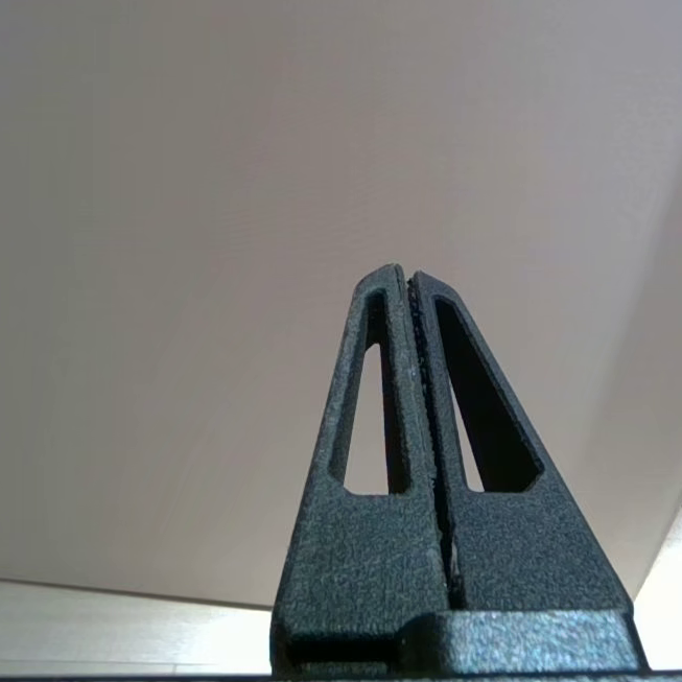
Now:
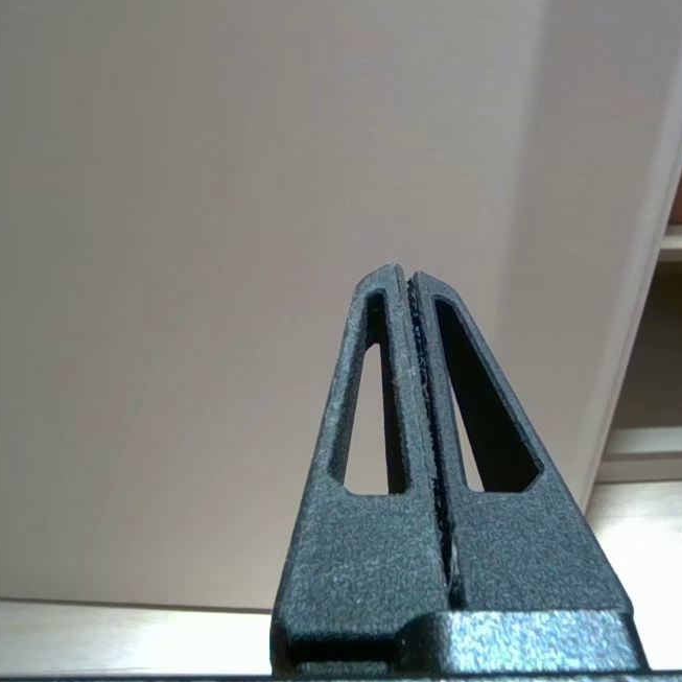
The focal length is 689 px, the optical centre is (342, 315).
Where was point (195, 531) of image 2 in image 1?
[281, 529]
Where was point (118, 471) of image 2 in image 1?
[216, 466]
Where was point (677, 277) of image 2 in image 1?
out of view
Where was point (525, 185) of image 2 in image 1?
[674, 208]
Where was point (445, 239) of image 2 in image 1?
[585, 256]
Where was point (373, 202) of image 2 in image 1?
[521, 215]
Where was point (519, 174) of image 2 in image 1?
[669, 197]
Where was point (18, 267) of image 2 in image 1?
[156, 257]
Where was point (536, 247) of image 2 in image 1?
[672, 269]
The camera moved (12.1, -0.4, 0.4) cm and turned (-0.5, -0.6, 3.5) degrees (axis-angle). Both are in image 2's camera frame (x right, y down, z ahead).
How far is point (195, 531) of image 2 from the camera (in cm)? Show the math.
Same point in image 1: (281, 529)
Lens distortion: small
Without the rotation = (281, 529) rotated by (0.5, 0.6, -3.5) degrees = (301, 525)
Disparity in x = 301 - 195 = 106 px
Pixels from centre = 301 - 342 = -41 px
Depth = (focal length * move right - pixels from centre * move ahead) / disparity = (689 * 12.1 - (-41) * 0.4) / 106 = (8336.9 - (-16.4)) / 106 = 8353.3 / 106 = 78.8 cm
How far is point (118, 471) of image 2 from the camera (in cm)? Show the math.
Same point in image 1: (216, 466)
Lens distortion: small
Without the rotation = (216, 466) rotated by (0.5, 0.6, -3.5) degrees = (233, 467)
Disparity in x = 233 - 118 = 115 px
Pixels from centre = 233 - 342 = -109 px
Depth = (focal length * move right - pixels from centre * move ahead) / disparity = (689 * 12.1 - (-109) * 0.4) / 115 = (8336.9 - (-43.6)) / 115 = 8380.5 / 115 = 72.9 cm
